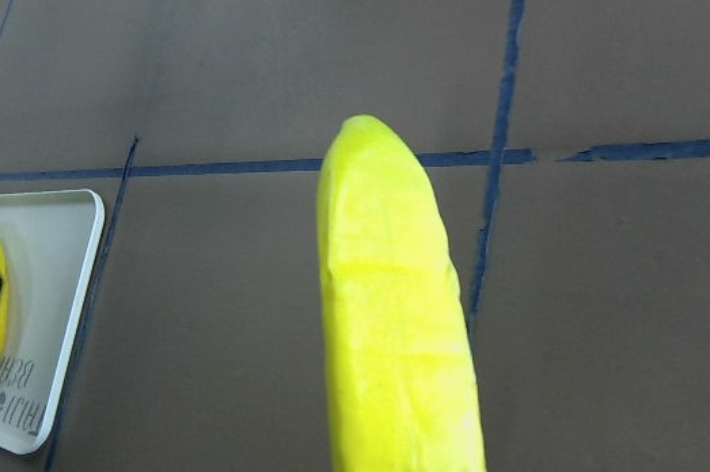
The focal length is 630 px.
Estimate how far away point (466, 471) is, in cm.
13.3
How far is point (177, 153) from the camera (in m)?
0.601
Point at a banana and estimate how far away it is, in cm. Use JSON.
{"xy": [407, 455], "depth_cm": 13.3}
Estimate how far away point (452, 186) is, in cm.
42.1
